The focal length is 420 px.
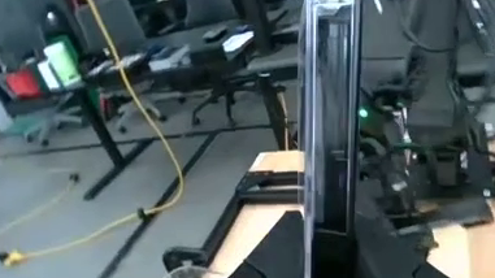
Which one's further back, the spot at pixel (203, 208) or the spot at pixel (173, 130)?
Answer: The spot at pixel (173, 130)
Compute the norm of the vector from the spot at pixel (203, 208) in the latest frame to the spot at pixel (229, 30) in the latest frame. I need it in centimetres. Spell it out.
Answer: One hundred centimetres
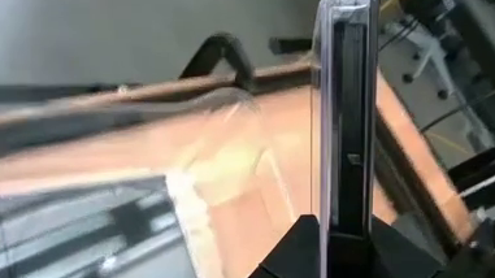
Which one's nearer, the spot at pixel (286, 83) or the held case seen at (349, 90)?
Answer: The held case seen at (349, 90)
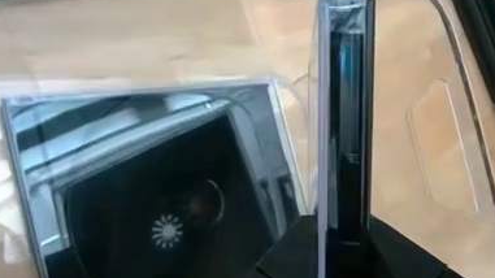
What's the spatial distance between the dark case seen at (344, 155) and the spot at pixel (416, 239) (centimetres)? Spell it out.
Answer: Twenty-nine centimetres
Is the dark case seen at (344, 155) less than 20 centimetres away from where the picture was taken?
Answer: Yes
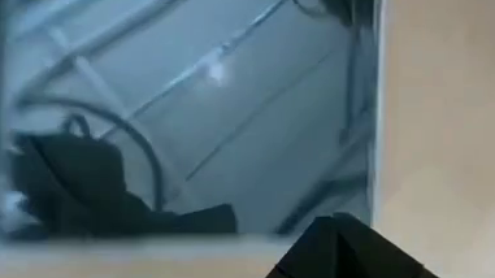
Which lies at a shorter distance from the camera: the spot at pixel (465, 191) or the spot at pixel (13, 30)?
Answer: The spot at pixel (13, 30)
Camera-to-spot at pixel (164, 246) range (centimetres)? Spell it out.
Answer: Fifteen centimetres
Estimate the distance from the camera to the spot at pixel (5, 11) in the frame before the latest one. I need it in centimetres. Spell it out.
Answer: Twenty-one centimetres
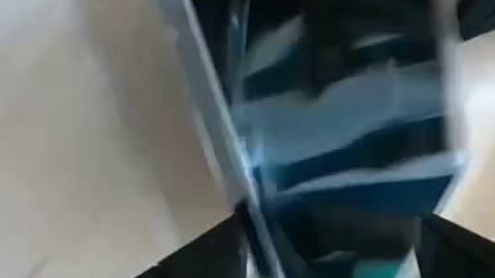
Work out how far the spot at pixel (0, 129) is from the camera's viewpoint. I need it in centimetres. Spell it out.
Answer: Twelve centimetres
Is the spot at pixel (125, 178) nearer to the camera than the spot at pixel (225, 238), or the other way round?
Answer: The spot at pixel (225, 238)
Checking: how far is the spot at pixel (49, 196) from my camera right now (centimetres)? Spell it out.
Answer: Twelve centimetres
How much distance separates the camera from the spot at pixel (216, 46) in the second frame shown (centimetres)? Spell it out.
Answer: Forty-nine centimetres
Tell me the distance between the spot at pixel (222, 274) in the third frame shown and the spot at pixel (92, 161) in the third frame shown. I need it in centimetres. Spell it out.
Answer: Nine centimetres
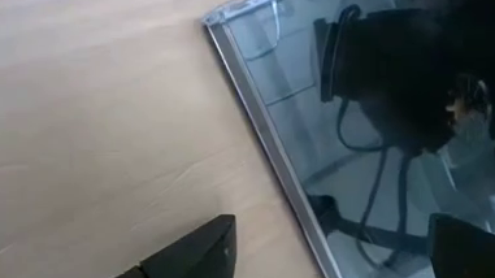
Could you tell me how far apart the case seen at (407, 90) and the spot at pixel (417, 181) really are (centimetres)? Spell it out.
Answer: Three centimetres
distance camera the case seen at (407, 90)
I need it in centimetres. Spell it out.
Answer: Fifteen centimetres
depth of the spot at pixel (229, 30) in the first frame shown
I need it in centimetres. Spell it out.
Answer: Two hundred thirty centimetres
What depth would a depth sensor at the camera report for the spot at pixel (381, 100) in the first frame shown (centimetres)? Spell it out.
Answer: Forty-two centimetres
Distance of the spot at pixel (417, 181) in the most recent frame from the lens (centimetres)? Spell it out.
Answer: Fifteen centimetres
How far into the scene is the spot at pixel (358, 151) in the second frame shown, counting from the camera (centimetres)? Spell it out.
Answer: Eight centimetres
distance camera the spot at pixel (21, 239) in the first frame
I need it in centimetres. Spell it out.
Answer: Two hundred seventy-eight centimetres
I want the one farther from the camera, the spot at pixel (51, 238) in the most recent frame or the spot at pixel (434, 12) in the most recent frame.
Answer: The spot at pixel (434, 12) in the most recent frame
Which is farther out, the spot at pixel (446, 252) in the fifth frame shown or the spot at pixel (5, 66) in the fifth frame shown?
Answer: The spot at pixel (5, 66) in the fifth frame shown
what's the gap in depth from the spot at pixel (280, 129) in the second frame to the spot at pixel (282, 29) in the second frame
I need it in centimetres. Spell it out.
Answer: One hundred sixty-seven centimetres
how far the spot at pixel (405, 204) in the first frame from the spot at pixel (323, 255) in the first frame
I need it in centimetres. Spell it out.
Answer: Thirty-two centimetres
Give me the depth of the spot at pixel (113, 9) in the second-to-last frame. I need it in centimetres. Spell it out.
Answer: Thirteen centimetres
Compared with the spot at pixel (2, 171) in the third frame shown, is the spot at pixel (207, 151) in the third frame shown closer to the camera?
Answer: No
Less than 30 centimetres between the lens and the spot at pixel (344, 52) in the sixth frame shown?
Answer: Yes
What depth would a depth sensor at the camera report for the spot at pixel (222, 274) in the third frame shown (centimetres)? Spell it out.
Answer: Twenty-three centimetres
